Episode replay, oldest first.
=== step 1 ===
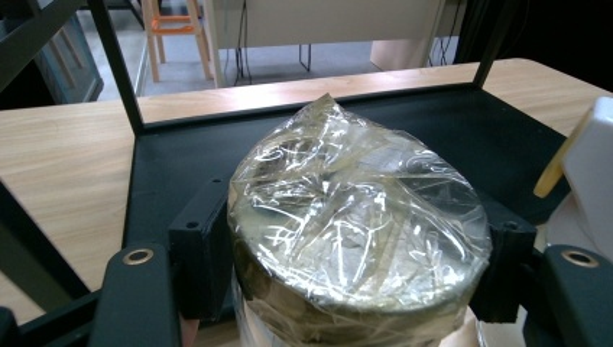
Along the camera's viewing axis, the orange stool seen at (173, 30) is 1767 mm out.
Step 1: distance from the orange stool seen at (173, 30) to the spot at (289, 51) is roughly 916 mm
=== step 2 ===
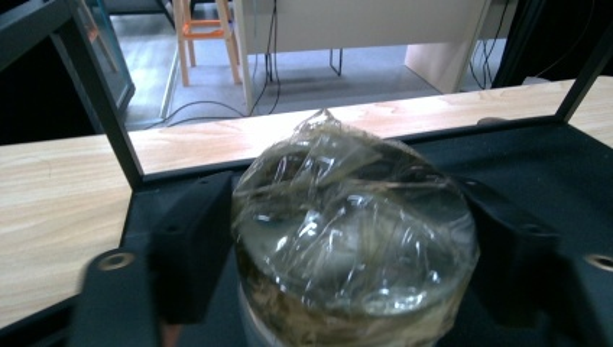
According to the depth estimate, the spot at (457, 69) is 1730 mm from the camera.
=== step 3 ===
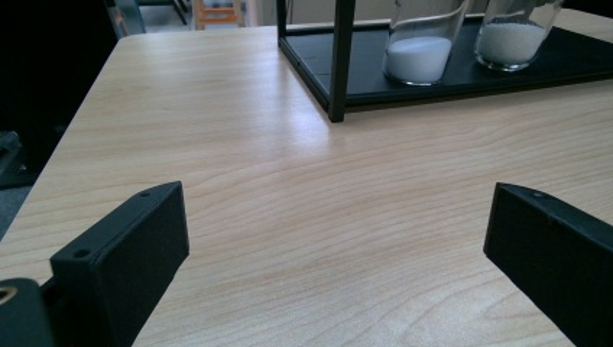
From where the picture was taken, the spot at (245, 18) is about 1847 mm away.
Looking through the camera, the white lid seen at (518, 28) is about 286 mm away.
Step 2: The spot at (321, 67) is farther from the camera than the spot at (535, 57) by 981 mm.
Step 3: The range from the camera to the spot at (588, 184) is 200 mm.
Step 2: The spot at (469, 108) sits 349 mm from the camera.
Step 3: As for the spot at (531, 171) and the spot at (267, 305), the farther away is the spot at (531, 171).
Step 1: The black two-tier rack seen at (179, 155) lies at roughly 256 mm from the camera.
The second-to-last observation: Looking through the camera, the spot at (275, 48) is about 1401 mm away.
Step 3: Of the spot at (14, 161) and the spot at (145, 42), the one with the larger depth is the spot at (14, 161).
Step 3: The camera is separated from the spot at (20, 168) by 1155 mm.
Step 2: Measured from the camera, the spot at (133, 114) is 1653 mm away.
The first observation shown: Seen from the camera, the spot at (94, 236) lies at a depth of 207 mm.
